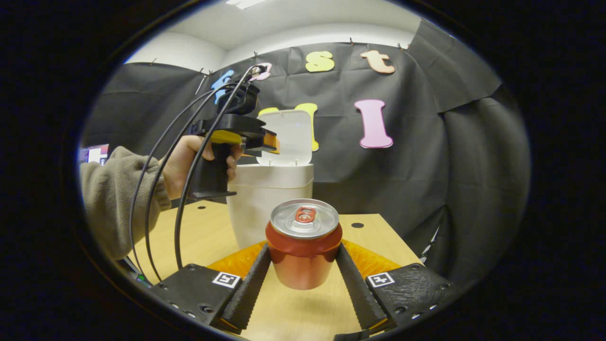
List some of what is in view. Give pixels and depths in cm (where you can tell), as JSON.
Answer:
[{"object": "pop can", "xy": [303, 250], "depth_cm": 9.7}, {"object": "counter", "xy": [289, 312]}]

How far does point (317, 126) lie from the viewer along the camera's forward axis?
0.747m

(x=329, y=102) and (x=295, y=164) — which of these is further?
(x=329, y=102)

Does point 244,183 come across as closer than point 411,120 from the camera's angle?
Yes

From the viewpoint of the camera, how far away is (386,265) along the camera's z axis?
7.8cm

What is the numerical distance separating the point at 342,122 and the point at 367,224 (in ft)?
1.864

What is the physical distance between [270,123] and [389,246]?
0.617 m

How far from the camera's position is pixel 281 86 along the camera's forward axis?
2.630ft

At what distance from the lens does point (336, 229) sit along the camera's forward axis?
0.115 m

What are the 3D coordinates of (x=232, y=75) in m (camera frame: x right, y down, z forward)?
(-0.588, -0.921, 0.866)

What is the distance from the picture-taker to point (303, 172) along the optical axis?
306 millimetres

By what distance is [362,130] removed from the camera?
672mm

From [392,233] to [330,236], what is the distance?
21.23 inches

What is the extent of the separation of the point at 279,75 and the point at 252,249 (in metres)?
1.095

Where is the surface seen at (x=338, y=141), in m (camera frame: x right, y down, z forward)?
(0.171, -0.188, 0.719)

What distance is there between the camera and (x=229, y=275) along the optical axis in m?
0.062

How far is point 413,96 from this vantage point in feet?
1.860

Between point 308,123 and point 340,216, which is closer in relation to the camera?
point 308,123
